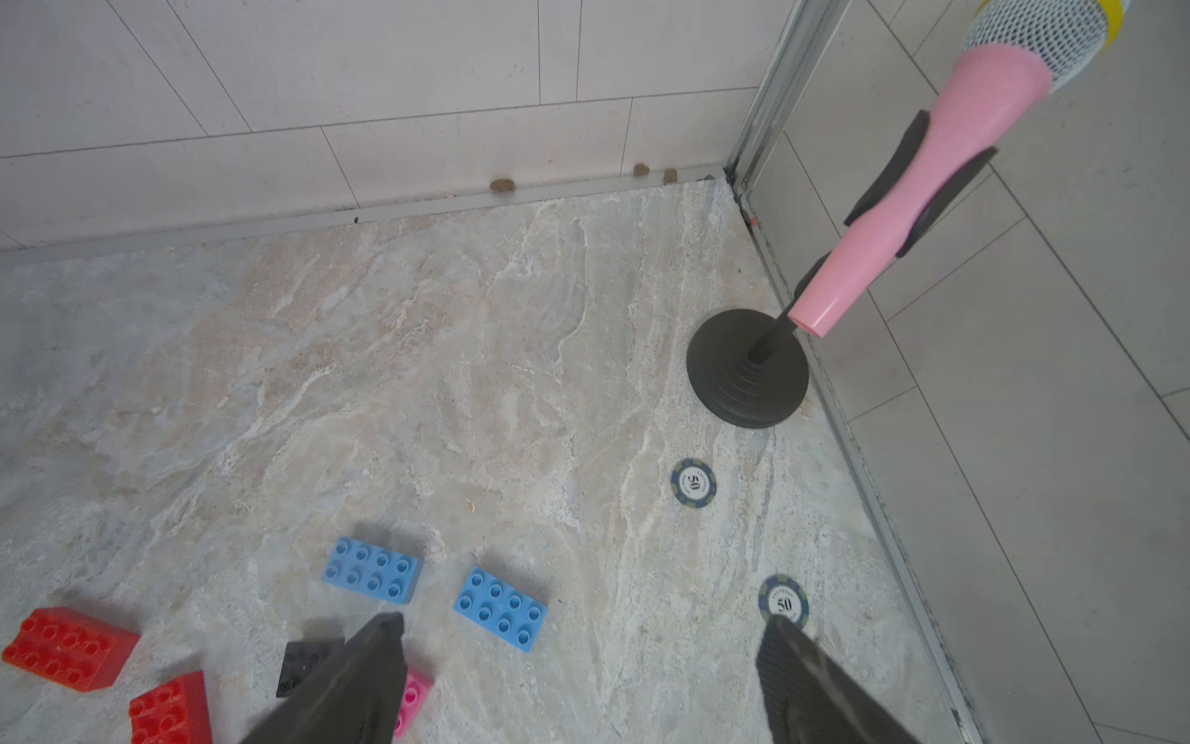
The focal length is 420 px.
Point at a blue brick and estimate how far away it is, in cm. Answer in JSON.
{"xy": [489, 602], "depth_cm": 30.9}
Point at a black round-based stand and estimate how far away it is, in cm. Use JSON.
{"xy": [745, 358], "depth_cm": 39.2}
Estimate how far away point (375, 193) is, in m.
0.468
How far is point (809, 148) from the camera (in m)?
0.435
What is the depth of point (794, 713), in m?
0.079
